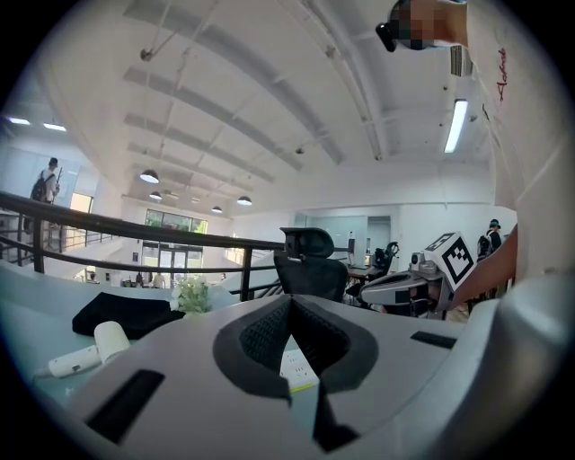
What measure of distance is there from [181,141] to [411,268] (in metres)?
5.13

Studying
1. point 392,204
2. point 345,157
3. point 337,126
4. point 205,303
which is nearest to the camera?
point 205,303

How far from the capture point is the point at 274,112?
8.256 ft

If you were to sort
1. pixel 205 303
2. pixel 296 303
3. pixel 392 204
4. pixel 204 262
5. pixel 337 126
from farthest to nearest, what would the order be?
pixel 204 262 → pixel 392 204 → pixel 337 126 → pixel 205 303 → pixel 296 303

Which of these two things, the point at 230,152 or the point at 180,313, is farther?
the point at 230,152

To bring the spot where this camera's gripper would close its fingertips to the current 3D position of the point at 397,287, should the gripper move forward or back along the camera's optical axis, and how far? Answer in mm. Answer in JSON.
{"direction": "forward", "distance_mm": 44}

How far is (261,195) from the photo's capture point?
19.214 ft

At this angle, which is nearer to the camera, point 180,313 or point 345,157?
point 180,313

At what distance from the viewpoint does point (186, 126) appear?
269.1cm

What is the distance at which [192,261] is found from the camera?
5548 mm

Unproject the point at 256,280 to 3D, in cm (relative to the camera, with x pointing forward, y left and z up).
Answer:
(134.2, 35.0, -56.7)

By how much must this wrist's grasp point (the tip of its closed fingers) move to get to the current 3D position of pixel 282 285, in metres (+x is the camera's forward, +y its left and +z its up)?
(0.820, 0.061, -0.369)

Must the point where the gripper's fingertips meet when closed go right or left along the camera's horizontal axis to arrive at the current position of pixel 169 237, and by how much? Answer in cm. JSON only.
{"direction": "left", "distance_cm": 68.1}

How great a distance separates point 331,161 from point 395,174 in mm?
1905

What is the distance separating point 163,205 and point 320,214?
6.51m

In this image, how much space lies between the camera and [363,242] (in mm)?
4425

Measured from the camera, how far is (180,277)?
0.39 m

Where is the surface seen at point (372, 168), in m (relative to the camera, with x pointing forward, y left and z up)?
(3.261, -2.290, 1.624)

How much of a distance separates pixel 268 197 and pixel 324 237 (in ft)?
17.06

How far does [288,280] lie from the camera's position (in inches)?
33.88

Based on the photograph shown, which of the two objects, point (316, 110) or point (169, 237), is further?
point (316, 110)

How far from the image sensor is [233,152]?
4.05 m

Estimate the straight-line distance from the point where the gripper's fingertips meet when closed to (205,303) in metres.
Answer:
0.46

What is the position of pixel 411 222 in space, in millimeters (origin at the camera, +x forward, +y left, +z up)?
(2643, -2933, 107)

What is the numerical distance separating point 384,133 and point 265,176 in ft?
14.04

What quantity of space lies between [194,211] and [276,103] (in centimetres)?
568.3

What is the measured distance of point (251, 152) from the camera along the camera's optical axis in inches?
159.56
